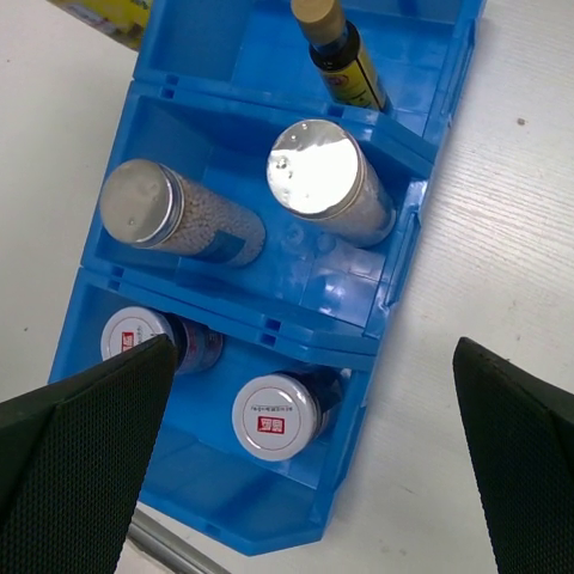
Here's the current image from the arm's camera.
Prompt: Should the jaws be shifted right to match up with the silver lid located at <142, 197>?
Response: no

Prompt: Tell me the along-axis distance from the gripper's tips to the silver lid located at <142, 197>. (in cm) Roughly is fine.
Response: 16 cm

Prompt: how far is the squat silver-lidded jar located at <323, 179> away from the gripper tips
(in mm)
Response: 149 mm

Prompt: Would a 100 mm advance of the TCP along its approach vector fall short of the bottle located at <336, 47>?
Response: yes

